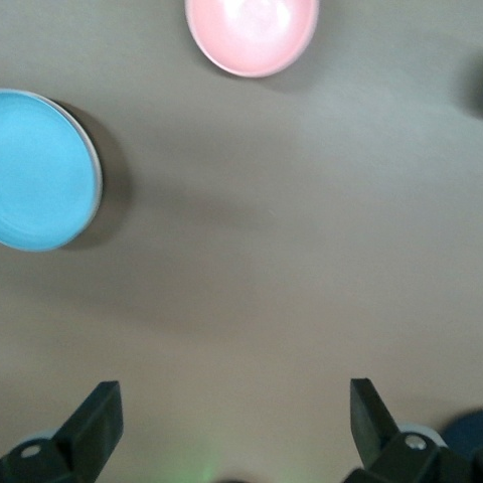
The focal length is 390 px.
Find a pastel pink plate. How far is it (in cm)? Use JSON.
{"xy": [253, 37], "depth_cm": 45.4}
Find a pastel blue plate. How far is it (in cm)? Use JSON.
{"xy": [22, 171], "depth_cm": 52.4}
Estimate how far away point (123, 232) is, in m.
0.553
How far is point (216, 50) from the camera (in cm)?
44.3
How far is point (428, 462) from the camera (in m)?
0.096
